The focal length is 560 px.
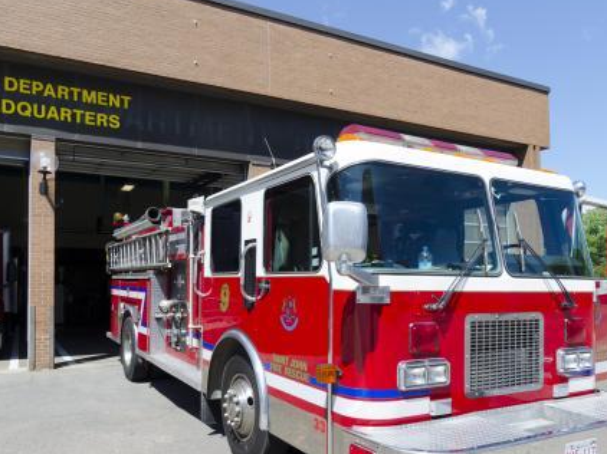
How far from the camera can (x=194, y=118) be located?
37.6ft

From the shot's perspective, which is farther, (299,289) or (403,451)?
(299,289)

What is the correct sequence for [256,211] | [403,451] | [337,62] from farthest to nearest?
[337,62] → [256,211] → [403,451]

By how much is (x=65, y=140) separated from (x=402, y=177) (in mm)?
8418

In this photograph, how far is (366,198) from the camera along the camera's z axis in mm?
3457

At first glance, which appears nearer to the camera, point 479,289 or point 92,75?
point 479,289

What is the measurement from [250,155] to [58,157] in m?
3.85

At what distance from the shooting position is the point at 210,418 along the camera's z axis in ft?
16.8

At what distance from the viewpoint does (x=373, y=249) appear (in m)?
3.37

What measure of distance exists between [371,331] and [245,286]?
159cm

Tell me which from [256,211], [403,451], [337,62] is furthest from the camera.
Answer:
[337,62]

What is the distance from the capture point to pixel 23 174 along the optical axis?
854 inches

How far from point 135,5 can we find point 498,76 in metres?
9.99

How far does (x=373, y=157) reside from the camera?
11.5ft

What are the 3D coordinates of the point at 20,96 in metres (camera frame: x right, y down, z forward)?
(-4.96, -2.28, 9.85)

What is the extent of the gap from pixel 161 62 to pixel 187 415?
23.1 feet

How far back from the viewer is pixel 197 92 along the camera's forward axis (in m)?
11.5

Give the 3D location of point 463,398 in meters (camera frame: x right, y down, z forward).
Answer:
(0.98, 1.05, 3.41)

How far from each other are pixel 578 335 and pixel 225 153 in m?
8.84

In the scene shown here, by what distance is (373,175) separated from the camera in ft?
11.5

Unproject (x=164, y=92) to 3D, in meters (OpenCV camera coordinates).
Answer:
(-2.76, -2.66, 11.23)

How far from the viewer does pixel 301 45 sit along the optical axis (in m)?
12.5
